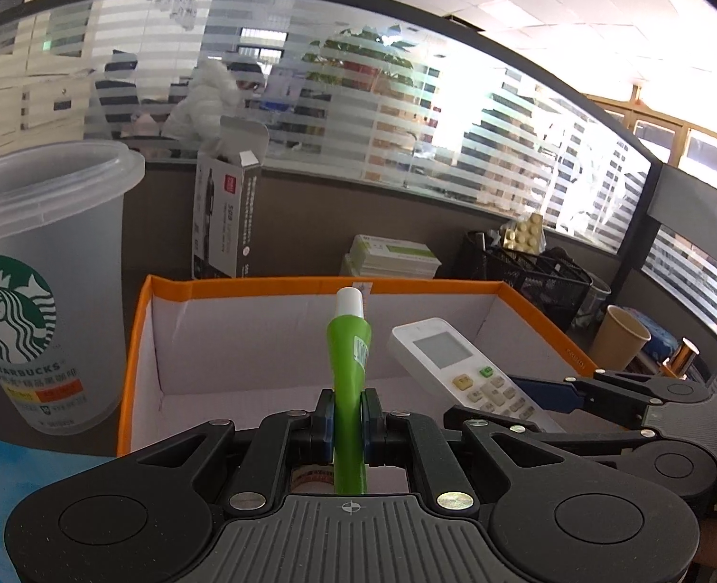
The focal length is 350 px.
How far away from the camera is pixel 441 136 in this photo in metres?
0.383

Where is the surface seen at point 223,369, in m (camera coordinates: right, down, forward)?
(-0.098, 0.056, 0.240)

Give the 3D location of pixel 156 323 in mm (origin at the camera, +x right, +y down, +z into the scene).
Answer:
(-127, 19, 197)

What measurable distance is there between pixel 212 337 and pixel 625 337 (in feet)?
1.469

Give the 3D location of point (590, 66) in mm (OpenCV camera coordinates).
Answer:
(2955, -2930, 3120)

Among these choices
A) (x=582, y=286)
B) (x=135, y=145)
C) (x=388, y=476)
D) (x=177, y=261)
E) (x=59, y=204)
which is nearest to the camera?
(x=59, y=204)

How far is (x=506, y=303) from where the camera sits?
299mm

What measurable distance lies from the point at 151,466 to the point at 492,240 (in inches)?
16.92

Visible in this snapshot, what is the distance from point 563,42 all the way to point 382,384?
4.657 m

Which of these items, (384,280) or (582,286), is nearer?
(384,280)

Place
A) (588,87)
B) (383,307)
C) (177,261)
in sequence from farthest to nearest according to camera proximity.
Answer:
(588,87), (177,261), (383,307)

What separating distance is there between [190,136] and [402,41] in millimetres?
248

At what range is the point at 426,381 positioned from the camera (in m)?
0.194

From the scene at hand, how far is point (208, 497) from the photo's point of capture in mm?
65

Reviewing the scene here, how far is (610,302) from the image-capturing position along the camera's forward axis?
58.9 cm

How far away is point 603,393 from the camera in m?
0.162

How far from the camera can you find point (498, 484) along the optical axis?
65 millimetres

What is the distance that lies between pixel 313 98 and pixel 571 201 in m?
0.406

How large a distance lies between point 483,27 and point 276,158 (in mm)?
4861

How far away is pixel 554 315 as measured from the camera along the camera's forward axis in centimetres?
43.1

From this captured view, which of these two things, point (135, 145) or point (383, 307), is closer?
point (383, 307)

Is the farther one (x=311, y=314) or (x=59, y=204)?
(x=311, y=314)

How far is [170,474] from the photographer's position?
6.0 centimetres
